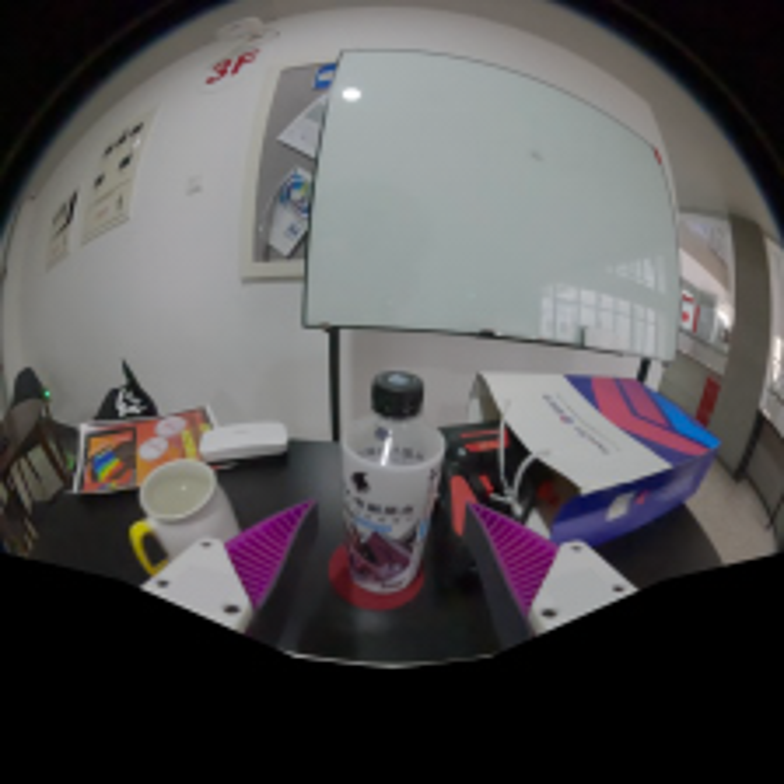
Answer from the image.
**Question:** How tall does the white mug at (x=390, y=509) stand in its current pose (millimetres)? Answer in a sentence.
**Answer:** It stands 156 mm high.

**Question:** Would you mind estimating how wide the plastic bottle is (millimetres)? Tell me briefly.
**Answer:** Something like 55 mm.

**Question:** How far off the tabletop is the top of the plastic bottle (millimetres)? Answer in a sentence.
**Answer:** It reaches 194 mm.

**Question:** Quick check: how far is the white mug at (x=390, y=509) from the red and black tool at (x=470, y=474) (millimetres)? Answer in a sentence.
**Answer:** My estimate is 188 mm.

